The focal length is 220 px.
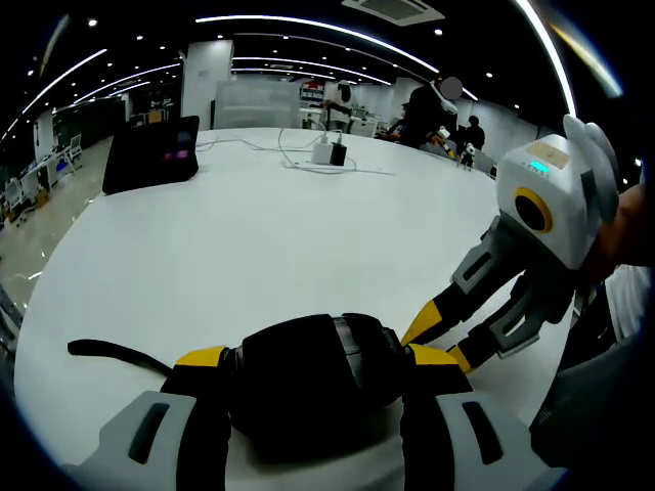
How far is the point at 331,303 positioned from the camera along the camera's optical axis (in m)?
0.191

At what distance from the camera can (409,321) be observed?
0.188 meters

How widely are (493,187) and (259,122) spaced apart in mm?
1411

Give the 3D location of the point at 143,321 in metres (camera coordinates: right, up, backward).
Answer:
(-0.155, -0.063, -0.130)

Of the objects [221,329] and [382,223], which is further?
[382,223]

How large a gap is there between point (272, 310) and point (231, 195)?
0.730 ft

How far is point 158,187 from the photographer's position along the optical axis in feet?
1.023

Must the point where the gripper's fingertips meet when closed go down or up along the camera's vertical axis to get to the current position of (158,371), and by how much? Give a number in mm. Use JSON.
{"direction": "down", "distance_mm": 31}

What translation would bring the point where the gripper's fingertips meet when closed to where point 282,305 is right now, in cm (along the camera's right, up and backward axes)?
(-3.9, 1.0, -6.5)

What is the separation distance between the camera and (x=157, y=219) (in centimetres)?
23.9

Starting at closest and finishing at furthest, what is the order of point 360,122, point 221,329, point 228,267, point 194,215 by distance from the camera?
1. point 221,329
2. point 228,267
3. point 194,215
4. point 360,122

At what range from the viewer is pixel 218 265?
0.659ft

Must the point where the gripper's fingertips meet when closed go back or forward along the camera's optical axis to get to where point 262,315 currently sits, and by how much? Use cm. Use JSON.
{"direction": "forward", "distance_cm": 5.2}

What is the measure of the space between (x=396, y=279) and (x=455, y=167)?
1228 millimetres

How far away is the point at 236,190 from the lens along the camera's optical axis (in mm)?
332

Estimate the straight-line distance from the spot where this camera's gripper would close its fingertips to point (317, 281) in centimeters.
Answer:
9.7

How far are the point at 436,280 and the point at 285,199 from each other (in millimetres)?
248

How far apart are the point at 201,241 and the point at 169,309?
3.78 inches

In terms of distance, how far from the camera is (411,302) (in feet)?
0.680

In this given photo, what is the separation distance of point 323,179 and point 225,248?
0.269 metres

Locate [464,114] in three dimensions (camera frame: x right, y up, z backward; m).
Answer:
(3.929, 3.773, -4.232)

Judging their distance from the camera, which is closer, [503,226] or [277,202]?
[503,226]

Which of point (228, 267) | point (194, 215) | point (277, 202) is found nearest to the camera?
point (228, 267)

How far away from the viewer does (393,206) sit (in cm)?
38.3

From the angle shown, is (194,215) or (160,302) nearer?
(160,302)

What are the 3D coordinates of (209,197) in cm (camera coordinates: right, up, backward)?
(-18.1, 8.0, -30.2)

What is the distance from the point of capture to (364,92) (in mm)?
5219
